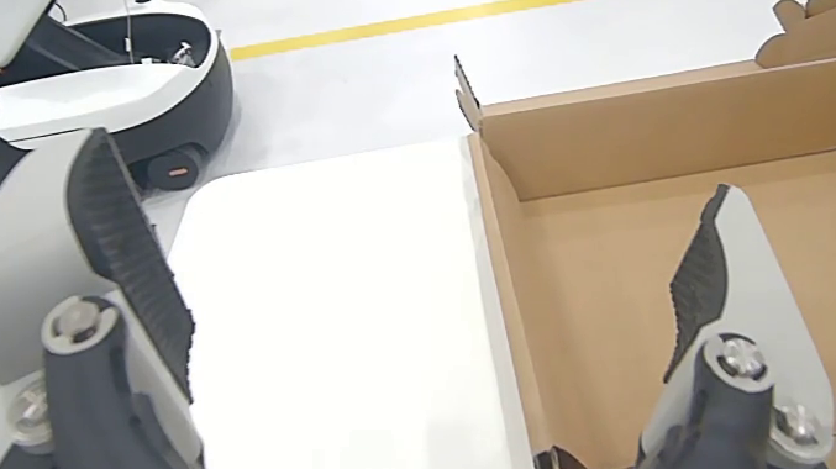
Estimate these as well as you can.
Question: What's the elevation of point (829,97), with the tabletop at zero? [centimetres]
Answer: ~5.3 centimetres

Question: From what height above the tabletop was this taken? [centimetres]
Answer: ~31.6 centimetres

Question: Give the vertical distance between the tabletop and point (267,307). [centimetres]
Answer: ~0.0 centimetres

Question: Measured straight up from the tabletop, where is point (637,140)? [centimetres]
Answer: ~4.1 centimetres

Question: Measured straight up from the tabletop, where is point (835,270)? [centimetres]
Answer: ~1.8 centimetres

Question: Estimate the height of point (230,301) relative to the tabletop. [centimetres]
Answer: ~0.0 centimetres

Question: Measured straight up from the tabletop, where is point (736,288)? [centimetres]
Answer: ~23.4 centimetres

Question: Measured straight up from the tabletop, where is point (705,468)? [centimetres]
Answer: ~24.1 centimetres

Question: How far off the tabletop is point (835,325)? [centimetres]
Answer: ~1.8 centimetres

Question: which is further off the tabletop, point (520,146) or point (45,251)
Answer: point (45,251)

